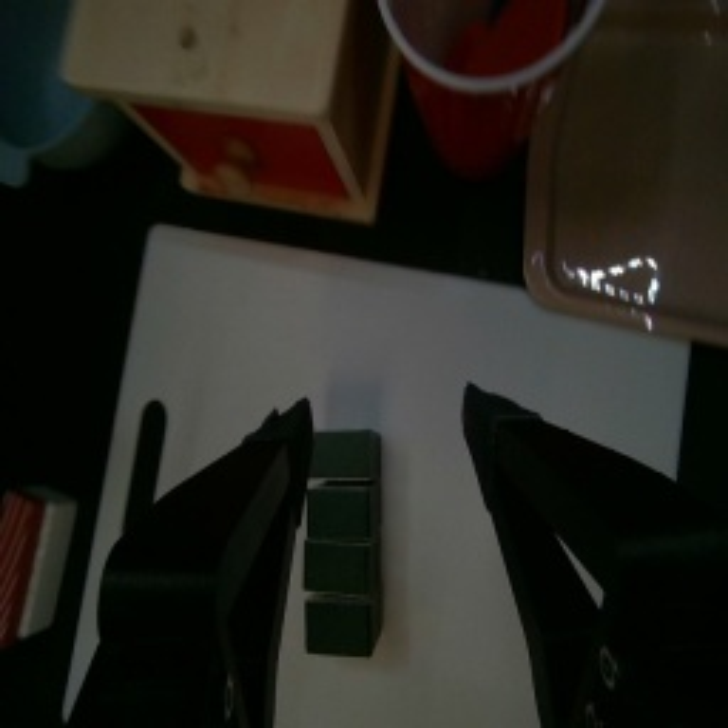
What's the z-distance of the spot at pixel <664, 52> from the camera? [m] 0.272 m
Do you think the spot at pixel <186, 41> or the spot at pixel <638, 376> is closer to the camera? The spot at pixel <186, 41>
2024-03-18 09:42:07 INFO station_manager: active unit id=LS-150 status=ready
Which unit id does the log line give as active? The active unit id in the log line is LS-150.
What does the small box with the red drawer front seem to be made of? It seems to be made mostly of light-coloured wood.
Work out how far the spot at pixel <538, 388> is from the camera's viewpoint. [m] 0.267 m
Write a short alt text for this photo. Gripper above dark green blocks on a white board
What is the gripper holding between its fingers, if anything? Nothing, its fingers are open
